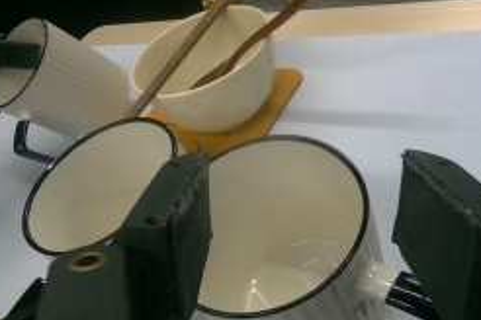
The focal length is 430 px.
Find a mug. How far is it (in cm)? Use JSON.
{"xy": [67, 96], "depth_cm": 35.7}
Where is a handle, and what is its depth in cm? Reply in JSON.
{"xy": [390, 283], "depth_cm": 15.0}
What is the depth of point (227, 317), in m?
0.145
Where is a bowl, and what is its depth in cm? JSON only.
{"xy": [212, 108], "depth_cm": 31.3}
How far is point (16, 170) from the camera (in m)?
0.432
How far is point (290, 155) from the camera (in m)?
0.200
